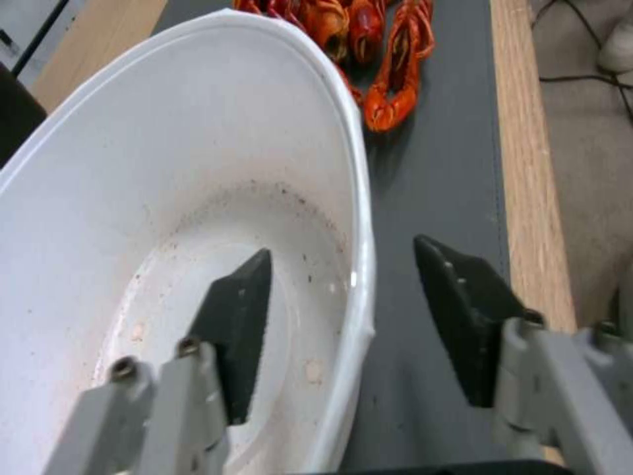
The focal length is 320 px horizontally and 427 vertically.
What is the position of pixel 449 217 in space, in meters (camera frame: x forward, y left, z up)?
(0.189, -0.078, 0.009)

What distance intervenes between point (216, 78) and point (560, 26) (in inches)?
58.85

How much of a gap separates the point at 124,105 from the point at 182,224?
2.69 inches

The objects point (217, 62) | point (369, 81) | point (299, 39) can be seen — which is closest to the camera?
point (299, 39)

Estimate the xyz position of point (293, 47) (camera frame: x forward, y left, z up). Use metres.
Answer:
(0.159, 0.012, 0.071)

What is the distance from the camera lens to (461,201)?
190mm

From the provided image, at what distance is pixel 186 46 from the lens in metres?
0.19

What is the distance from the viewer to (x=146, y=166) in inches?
8.53

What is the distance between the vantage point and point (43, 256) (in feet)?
0.66

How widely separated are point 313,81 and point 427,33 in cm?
11.8

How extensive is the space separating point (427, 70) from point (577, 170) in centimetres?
107.3

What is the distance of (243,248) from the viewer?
0.709 feet

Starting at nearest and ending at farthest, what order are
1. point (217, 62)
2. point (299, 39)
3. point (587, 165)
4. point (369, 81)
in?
point (299, 39)
point (217, 62)
point (369, 81)
point (587, 165)

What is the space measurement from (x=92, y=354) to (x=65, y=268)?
1.85 inches

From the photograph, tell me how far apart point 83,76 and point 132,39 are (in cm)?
7.3

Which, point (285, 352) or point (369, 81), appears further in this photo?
point (369, 81)

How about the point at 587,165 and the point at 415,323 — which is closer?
the point at 415,323

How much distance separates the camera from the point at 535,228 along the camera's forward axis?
17.7 cm

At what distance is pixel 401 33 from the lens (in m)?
0.23

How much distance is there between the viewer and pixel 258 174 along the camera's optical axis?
0.21 metres

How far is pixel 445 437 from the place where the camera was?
0.15 m

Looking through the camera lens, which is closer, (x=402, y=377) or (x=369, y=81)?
(x=402, y=377)

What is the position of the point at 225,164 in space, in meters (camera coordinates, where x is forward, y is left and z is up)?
(0.219, 0.063, 0.037)
